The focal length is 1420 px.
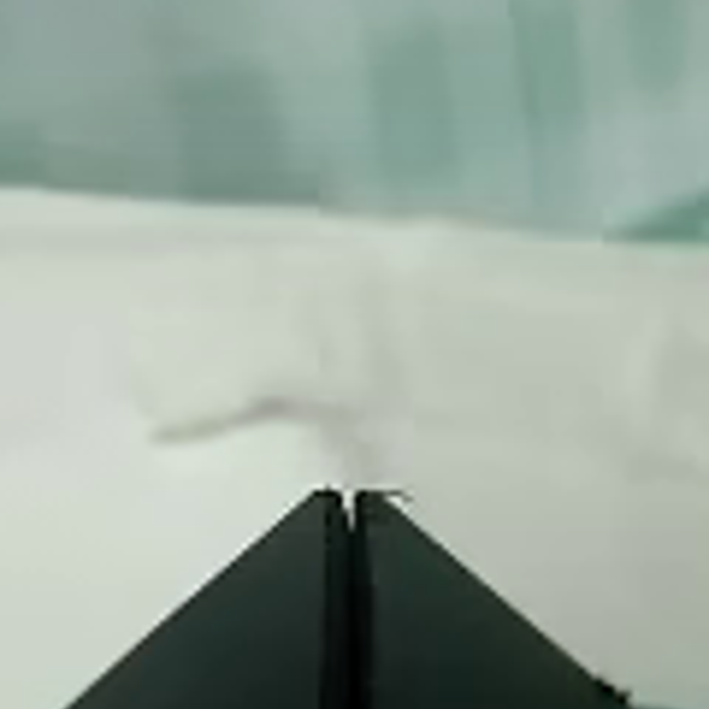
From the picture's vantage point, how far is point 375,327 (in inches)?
16.14

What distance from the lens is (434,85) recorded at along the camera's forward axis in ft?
1.38

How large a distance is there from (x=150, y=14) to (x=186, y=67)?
0.054ft

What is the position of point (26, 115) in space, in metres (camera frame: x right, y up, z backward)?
(-0.071, 0.052, -0.308)

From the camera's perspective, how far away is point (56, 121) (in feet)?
1.03

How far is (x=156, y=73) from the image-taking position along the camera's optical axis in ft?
1.10

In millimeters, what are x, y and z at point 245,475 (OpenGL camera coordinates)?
(-29, -32, -373)

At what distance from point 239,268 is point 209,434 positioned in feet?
0.14

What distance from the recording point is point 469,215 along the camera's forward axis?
44.1 cm

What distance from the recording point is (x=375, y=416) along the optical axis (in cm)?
41.4

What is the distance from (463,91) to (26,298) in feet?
0.57

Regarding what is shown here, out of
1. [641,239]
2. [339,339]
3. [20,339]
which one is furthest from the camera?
[641,239]

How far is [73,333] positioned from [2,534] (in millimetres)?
48

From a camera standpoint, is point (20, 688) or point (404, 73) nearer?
point (20, 688)

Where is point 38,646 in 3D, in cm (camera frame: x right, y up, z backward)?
(-7.2, -6.7, -32.6)

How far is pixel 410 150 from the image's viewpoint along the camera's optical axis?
0.41 meters

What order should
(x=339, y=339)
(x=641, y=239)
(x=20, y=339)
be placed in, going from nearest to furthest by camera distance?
(x=20, y=339) < (x=339, y=339) < (x=641, y=239)

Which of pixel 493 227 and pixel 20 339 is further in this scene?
pixel 493 227

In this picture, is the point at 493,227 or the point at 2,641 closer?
the point at 2,641

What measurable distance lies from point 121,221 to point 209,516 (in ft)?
0.27

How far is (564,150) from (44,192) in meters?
0.22

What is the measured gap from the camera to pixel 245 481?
0.37 metres

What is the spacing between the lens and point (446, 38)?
1.385ft
